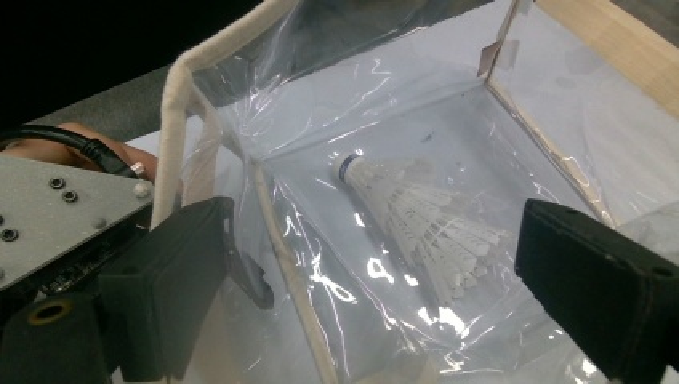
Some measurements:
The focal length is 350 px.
- What's nearer the camera in this picture, the spot at pixel <66, 245> or the spot at pixel <506, 135>?
- the spot at pixel <66, 245>
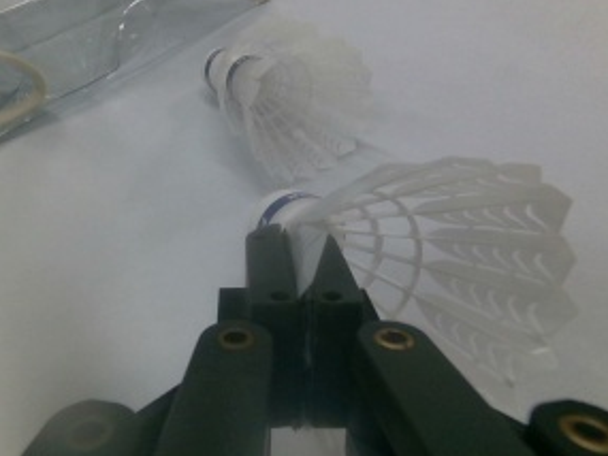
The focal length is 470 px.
- What's nearer the camera in this picture, the spot at pixel <284, 177> or the spot at pixel <408, 307>?
- the spot at pixel <408, 307>
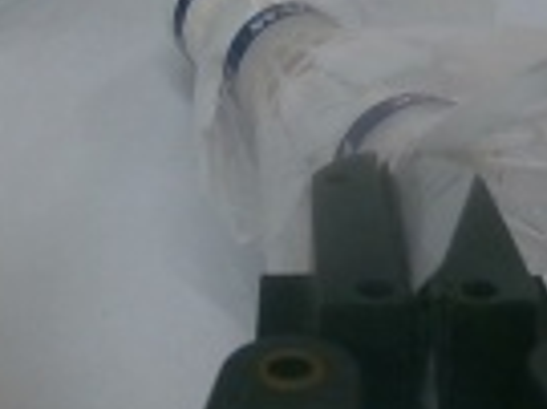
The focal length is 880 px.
- What's nearer the camera in this picture, the spot at pixel <289, 398> or the spot at pixel <50, 107>?
- the spot at pixel <289, 398>
